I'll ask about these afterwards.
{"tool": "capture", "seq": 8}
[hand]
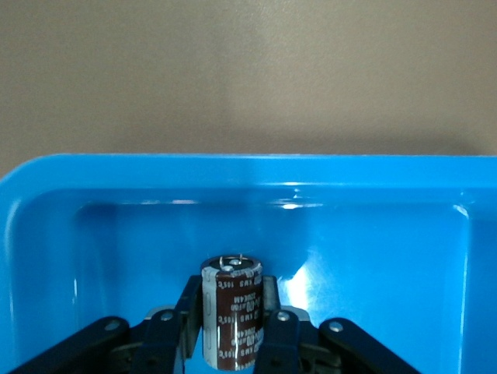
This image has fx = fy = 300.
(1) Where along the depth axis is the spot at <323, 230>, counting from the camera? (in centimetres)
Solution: Approximately 16.3 cm.
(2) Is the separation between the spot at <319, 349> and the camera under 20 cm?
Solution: Yes.
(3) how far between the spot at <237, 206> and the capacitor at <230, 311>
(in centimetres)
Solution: Approximately 5.2 cm.
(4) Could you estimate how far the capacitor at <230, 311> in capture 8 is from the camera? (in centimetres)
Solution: Approximately 13.3 cm.
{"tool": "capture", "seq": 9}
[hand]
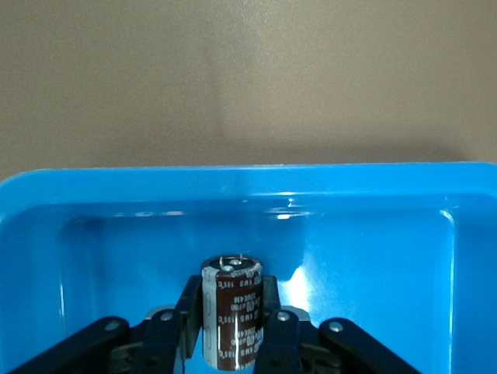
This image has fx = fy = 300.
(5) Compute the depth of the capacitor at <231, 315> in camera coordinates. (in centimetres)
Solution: Approximately 13.4 cm.
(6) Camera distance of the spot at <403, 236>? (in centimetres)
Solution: Approximately 16.8 cm.
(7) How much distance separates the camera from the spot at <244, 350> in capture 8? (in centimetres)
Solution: Approximately 13.6 cm.
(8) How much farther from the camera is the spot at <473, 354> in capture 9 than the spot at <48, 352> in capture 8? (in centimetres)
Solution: 6.9 cm.
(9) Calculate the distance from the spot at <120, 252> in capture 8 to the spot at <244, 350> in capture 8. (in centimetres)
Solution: Approximately 8.0 cm.
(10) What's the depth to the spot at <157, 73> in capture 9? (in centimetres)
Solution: Approximately 15.5 cm.
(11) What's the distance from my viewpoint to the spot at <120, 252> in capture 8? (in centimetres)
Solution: Approximately 15.7 cm.
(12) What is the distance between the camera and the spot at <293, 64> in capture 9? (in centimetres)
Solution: Approximately 16.0 cm.
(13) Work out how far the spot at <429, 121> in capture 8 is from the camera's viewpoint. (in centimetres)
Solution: Approximately 16.4 cm.
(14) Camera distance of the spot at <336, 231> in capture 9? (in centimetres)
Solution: Approximately 16.4 cm.
